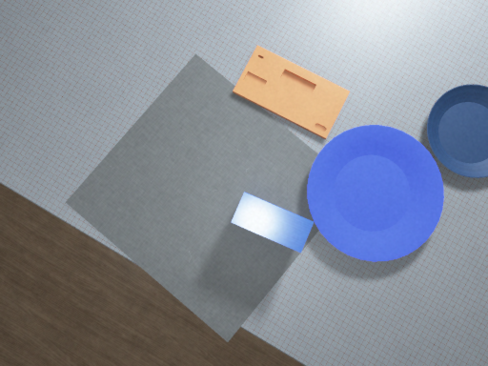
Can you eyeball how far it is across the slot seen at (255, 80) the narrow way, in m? 0.020
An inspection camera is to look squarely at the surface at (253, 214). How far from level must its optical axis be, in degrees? 90
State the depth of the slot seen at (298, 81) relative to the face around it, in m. 0.007
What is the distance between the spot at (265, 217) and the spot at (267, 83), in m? 0.253
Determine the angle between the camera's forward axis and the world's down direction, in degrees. 5
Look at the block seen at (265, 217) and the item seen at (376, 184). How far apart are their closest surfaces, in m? 0.010
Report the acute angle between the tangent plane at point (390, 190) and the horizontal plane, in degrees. 0
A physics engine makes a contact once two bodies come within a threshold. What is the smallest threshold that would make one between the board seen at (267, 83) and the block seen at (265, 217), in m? 0.151
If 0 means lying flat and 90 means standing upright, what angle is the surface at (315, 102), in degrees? 0
